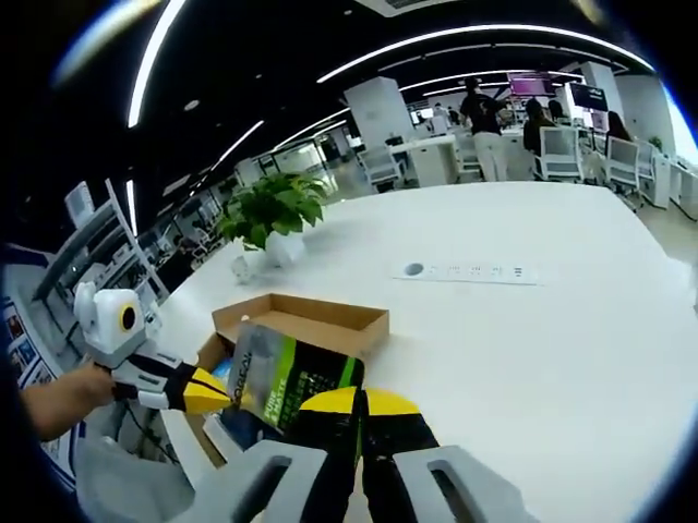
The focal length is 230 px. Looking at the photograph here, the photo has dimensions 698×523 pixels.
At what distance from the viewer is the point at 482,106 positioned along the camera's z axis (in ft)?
5.382

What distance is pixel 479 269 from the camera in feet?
1.304

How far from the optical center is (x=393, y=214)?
0.776 metres

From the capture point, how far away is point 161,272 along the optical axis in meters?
1.893

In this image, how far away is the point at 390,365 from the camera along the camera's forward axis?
310mm

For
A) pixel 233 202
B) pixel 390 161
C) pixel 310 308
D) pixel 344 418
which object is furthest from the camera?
pixel 390 161

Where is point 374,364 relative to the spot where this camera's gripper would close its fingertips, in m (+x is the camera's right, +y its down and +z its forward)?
(0.011, 0.068, 0.193)

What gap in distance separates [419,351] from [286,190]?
56.6 centimetres

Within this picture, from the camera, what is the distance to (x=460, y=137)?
2260 mm

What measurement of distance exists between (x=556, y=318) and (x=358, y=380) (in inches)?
12.33

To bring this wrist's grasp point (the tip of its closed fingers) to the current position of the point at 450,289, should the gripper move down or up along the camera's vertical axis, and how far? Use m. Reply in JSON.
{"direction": "up", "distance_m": 0.039}

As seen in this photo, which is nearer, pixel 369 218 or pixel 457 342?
pixel 457 342

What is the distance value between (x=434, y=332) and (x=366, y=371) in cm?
11.5

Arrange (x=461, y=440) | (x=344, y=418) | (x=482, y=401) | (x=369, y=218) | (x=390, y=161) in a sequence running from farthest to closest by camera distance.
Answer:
(x=390, y=161), (x=369, y=218), (x=482, y=401), (x=461, y=440), (x=344, y=418)

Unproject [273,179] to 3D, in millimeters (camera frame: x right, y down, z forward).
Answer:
(-258, -303, 611)

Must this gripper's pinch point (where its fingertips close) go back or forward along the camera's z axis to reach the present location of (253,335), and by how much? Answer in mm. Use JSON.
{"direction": "forward", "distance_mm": 60}

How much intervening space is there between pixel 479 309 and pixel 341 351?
0.219 m

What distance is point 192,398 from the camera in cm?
14.8

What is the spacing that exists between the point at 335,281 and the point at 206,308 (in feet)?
1.866

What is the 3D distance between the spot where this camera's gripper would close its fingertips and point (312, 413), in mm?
59

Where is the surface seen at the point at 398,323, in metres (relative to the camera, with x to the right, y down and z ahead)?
(0.065, 0.071, 0.372)

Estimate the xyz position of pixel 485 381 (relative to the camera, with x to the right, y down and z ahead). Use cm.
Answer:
(15.5, 12.5, 23.3)

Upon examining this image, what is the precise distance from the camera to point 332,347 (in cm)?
31.9

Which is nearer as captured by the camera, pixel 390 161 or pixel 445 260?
pixel 445 260

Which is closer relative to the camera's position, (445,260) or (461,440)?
(461,440)

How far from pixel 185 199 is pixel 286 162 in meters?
2.933

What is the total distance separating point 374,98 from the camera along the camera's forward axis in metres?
4.122
